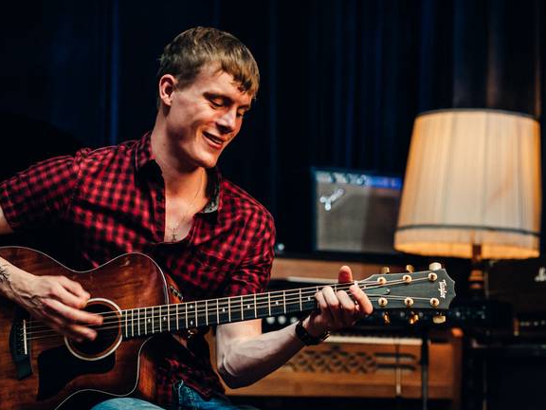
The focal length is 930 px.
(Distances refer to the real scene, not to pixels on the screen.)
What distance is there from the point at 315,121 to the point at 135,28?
98cm

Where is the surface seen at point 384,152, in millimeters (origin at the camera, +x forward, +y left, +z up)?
(4601, -552, 261)

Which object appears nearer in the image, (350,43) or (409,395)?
(409,395)

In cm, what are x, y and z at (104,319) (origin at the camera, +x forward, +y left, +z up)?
(211, 38, -26)

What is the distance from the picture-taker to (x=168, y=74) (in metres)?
2.35

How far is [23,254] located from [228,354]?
566 mm

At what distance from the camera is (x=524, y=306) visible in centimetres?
350

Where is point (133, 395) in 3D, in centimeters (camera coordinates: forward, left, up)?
(204, 31, -42)

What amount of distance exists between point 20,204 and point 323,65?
2546 millimetres

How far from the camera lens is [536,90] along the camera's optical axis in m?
4.33

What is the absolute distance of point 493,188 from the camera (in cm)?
360

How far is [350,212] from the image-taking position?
385 centimetres

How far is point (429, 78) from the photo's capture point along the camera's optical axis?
179 inches

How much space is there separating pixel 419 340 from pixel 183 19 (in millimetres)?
1814

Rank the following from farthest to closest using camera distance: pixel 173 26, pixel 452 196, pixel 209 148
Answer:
pixel 173 26, pixel 452 196, pixel 209 148

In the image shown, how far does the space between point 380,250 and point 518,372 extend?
0.75m

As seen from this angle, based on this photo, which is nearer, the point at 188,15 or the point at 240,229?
the point at 240,229

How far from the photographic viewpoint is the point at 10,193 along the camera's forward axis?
7.48ft

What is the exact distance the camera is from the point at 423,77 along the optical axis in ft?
15.0

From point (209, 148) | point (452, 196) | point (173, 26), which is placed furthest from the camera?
point (173, 26)

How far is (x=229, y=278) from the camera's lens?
232 centimetres

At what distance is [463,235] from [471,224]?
9 cm

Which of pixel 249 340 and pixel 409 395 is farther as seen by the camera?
pixel 409 395
